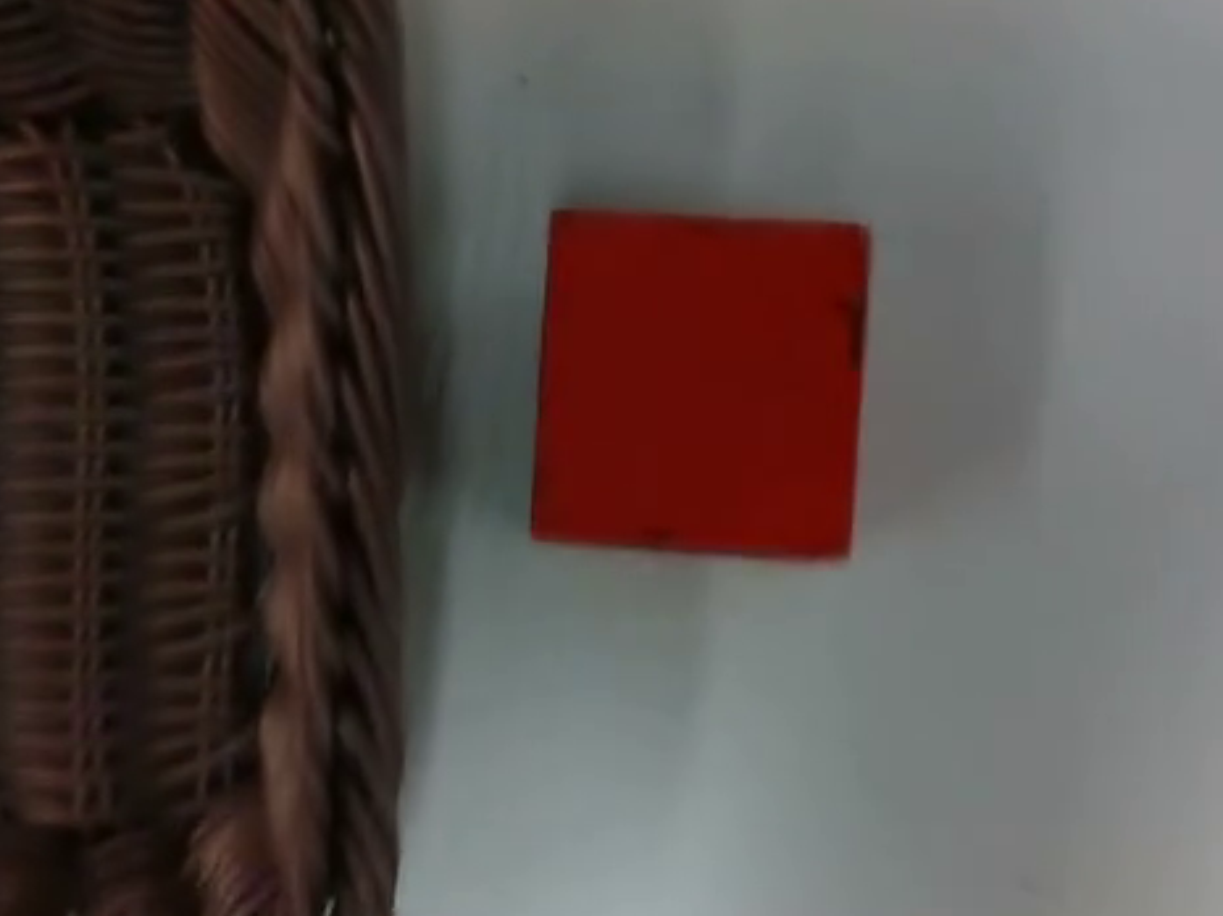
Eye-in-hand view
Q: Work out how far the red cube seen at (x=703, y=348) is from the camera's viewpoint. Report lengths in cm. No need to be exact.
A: approximately 24 centimetres
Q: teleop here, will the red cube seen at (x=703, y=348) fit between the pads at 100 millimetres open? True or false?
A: true
